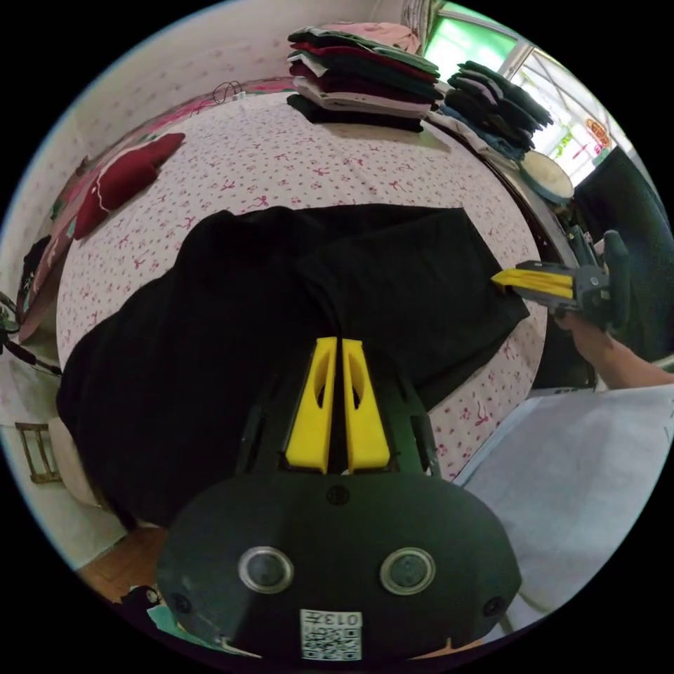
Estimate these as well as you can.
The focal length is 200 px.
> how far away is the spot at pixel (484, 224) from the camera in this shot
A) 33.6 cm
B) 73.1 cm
A
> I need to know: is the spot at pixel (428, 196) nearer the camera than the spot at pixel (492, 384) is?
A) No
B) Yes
A
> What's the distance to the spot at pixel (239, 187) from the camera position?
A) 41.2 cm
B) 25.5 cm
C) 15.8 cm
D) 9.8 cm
B
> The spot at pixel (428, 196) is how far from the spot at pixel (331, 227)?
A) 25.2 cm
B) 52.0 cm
A
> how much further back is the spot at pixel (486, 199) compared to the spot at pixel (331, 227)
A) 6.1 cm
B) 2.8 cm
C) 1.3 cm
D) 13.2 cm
D
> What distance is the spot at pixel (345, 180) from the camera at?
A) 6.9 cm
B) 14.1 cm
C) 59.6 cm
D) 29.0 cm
D
